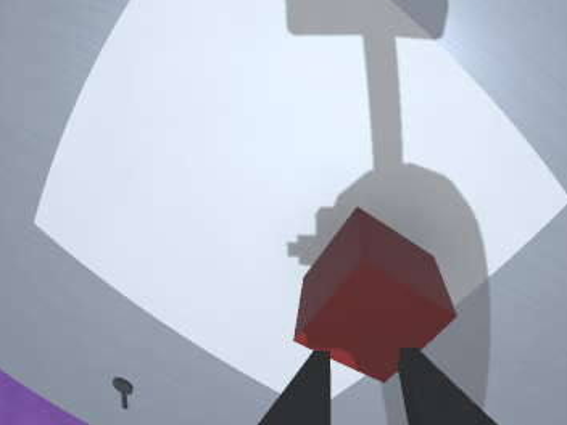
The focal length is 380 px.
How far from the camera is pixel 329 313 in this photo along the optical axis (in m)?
0.17

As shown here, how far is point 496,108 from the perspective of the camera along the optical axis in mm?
169

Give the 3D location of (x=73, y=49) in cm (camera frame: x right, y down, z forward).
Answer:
(-12.8, -9.8, 18.9)

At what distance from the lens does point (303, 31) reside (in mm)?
171

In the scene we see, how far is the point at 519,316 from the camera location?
219mm

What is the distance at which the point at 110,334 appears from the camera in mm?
279

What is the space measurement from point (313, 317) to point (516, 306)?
0.15 meters

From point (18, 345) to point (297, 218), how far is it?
340mm

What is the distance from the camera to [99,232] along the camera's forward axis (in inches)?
9.34

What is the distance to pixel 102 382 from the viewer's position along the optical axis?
312 mm

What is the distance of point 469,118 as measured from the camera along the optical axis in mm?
174

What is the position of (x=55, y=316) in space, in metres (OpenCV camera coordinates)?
(-0.204, 0.086, 0.283)
